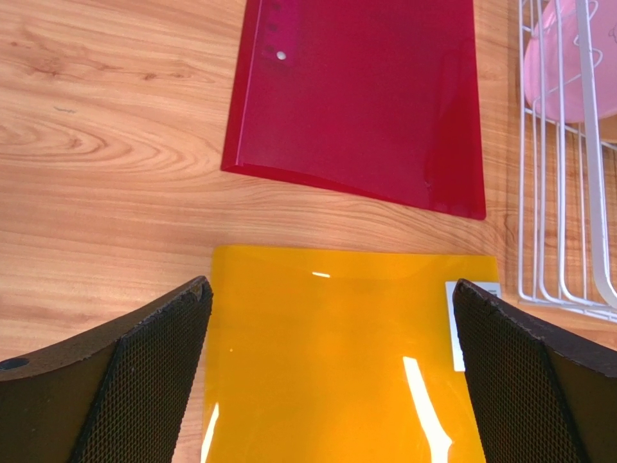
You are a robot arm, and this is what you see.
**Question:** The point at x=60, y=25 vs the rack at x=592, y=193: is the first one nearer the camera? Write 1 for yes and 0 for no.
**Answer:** 0

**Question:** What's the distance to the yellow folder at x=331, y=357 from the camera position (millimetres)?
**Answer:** 307 mm.

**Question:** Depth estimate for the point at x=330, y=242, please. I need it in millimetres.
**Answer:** 336 mm.

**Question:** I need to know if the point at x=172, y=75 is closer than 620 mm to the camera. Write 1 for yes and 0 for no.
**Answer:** 1

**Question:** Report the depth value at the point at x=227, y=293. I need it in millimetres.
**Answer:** 302 mm.

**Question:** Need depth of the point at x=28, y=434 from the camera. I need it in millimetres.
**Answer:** 63 mm.

